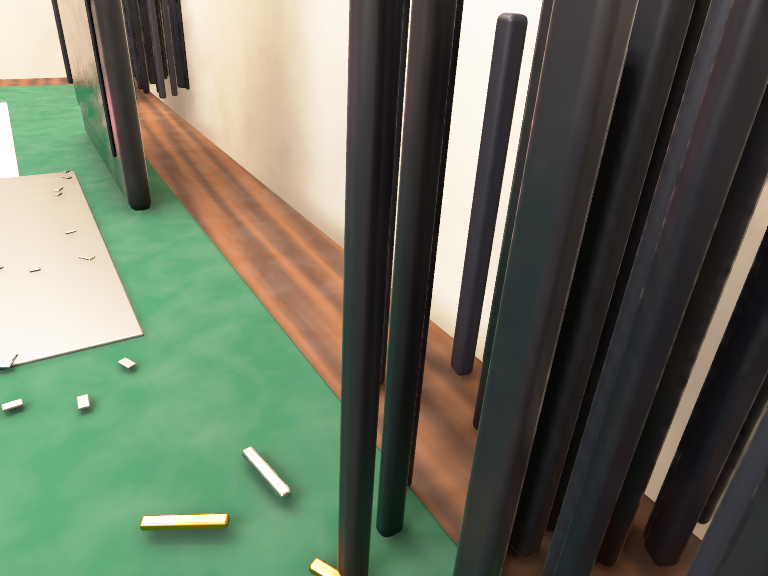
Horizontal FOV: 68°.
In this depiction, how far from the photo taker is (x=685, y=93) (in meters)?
0.179

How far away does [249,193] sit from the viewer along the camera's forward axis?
865 millimetres

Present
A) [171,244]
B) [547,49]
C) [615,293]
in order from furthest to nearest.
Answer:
1. [171,244]
2. [615,293]
3. [547,49]

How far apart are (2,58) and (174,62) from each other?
1.030 m

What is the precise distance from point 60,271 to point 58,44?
6.687 feet

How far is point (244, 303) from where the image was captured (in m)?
0.567

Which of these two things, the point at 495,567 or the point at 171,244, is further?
the point at 171,244

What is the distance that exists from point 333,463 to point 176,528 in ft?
0.349

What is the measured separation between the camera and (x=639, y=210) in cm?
25.0

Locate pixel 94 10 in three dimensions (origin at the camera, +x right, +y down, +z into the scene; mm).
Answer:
(-335, -321, 654)

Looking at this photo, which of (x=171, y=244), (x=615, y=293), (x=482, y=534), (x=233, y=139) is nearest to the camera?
(x=482, y=534)

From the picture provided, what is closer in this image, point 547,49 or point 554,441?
point 547,49

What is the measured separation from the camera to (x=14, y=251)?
633 millimetres

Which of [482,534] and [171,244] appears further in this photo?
[171,244]

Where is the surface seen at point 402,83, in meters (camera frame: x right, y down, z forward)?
(0.012, -0.129, 0.356)

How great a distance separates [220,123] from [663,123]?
1.314 metres

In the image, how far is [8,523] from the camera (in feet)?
1.091

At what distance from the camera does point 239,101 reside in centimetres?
123.7

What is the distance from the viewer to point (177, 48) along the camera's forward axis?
5.036ft

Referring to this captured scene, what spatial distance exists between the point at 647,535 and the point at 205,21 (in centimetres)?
137.5

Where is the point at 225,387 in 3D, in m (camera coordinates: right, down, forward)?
(-0.127, 0.079, 0.451)

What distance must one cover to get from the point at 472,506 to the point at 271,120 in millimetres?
993

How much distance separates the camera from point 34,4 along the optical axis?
2.083m
